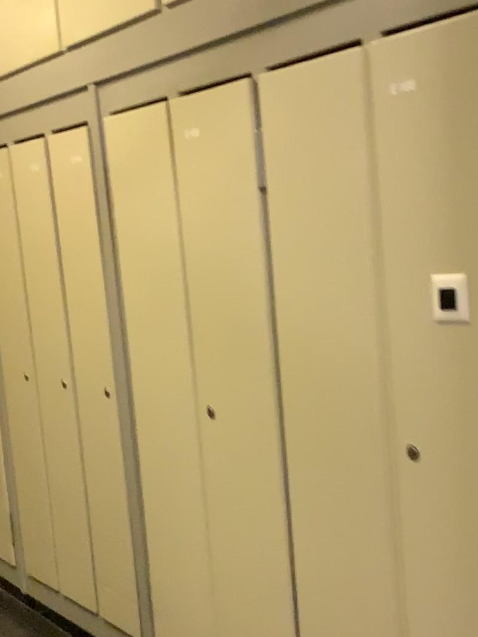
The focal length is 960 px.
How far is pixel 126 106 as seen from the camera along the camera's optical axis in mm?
2683

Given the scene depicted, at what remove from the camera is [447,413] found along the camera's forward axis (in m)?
1.78

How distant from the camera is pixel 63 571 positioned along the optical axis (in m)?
3.46

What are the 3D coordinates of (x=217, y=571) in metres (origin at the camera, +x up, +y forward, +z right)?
(-0.68, 2.56, -0.06)

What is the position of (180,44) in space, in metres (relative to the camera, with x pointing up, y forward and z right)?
(0.68, 2.42, -0.14)

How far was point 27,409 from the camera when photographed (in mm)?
3556

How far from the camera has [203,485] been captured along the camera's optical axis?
101 inches

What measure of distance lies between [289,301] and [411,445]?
0.46 metres

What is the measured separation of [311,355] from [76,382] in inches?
49.5

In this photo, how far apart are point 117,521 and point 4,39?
1643 mm

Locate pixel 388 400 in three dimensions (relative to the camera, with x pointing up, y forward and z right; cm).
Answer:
(-17, 192, 30)

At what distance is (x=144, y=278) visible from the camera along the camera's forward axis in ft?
8.83

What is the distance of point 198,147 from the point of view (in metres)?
2.39

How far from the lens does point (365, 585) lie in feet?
6.70

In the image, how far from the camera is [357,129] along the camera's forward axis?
1.90m
